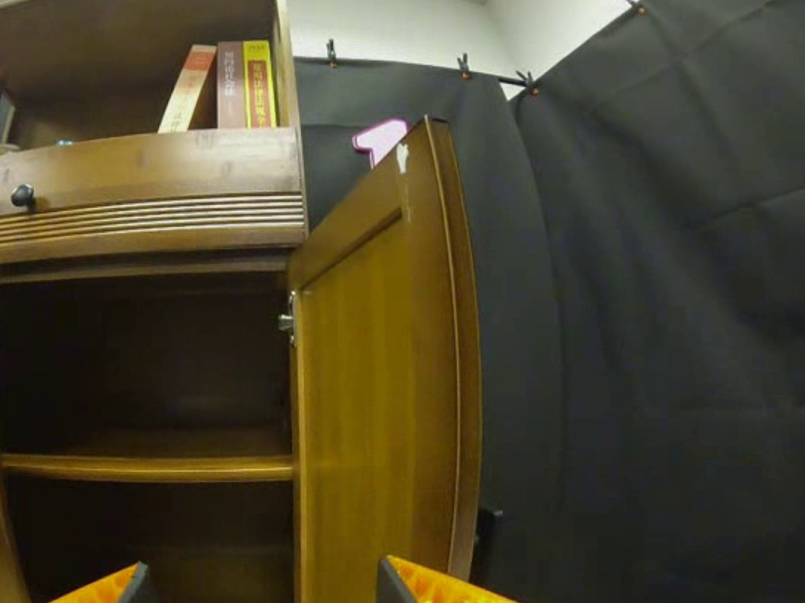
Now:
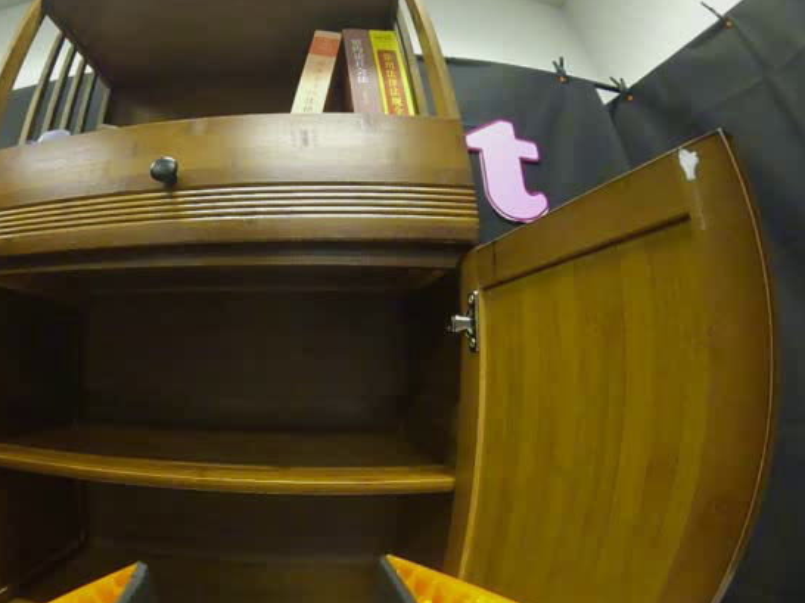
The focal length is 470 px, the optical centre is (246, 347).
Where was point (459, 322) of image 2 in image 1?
[284, 321]
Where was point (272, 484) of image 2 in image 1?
[125, 473]
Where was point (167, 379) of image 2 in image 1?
[63, 382]
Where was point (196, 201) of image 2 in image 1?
[61, 221]
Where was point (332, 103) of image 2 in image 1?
[198, 117]
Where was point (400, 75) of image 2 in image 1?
[267, 85]
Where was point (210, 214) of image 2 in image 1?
[72, 232]
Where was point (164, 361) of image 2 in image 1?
[60, 366]
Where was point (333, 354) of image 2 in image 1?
[214, 353]
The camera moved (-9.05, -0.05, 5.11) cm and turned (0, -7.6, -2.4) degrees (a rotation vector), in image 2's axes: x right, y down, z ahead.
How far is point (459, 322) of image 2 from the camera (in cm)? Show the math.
Match in image 1: (284, 321)
Lens distortion: too large to triangulate
Estimated depth ~ 37.6 cm
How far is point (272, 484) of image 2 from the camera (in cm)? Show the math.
Match in image 1: (125, 473)
Lens distortion: too large to triangulate
Estimated depth ~ 40.6 cm
